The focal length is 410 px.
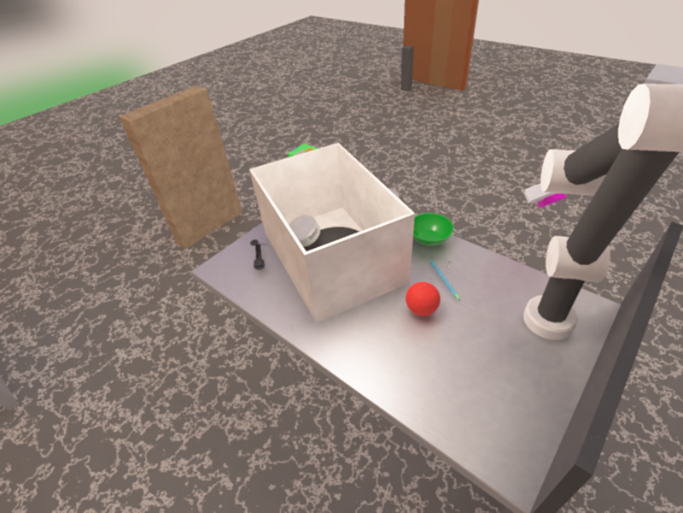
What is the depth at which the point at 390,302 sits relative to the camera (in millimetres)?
991

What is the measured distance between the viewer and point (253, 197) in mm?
2779

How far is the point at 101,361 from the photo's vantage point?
1.877 meters

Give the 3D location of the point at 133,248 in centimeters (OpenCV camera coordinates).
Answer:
(-125.9, -4.9, 246.0)

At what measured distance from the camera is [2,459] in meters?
1.573

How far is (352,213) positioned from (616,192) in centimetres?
72.7

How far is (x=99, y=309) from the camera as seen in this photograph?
83.28 inches

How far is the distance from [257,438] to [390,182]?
184.8cm

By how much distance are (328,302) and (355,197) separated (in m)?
0.356

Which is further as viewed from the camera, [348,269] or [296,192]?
[296,192]

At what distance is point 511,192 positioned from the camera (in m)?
2.622

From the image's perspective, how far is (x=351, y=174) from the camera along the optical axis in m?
1.121

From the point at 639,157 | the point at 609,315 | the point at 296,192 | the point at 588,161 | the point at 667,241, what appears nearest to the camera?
the point at 639,157

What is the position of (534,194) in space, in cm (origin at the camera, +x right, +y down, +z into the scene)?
(42.3, -13.5, 88.8)

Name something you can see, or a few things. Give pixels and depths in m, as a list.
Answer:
- bolt [259,260]: 1.088 m
- can [305,229]: 1.042 m
- bowl [432,228]: 1.172 m

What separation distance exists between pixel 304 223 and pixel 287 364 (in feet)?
3.099

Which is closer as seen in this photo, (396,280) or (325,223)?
(396,280)

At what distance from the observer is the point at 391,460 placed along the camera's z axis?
58.19 inches
